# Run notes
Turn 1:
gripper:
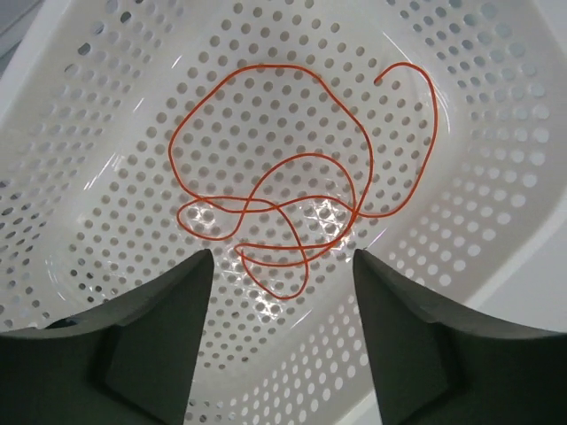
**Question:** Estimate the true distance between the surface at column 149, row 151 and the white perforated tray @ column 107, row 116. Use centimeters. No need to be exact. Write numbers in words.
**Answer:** three centimetres

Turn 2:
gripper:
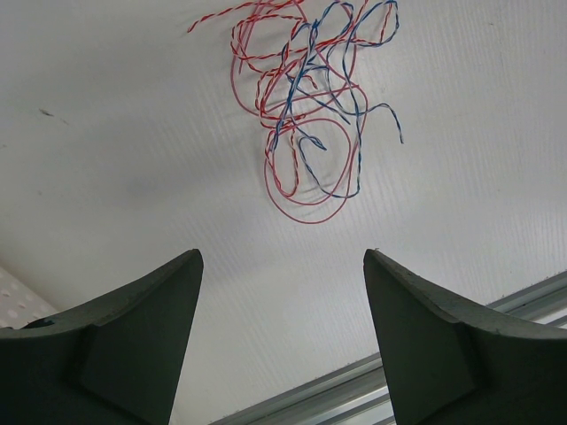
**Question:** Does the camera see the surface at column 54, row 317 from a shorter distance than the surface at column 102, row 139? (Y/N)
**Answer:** Y

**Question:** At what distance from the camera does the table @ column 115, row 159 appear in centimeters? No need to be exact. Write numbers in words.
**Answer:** twenty-two centimetres

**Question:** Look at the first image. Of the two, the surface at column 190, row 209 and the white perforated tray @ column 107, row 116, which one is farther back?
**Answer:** the surface at column 190, row 209

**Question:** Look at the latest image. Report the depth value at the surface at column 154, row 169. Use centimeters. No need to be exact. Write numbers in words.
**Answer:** twenty-three centimetres

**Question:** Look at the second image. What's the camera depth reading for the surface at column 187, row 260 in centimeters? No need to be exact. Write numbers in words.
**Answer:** thirteen centimetres

